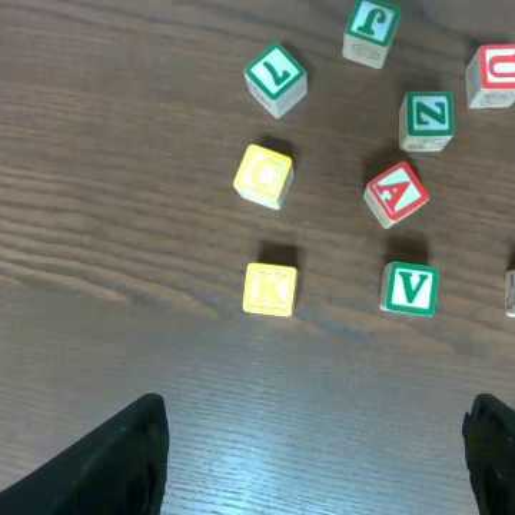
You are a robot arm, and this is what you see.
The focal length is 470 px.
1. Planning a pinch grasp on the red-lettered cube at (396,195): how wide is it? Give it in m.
0.033 m
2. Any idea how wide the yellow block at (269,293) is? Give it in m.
0.030 m
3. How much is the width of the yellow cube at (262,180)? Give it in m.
0.034 m
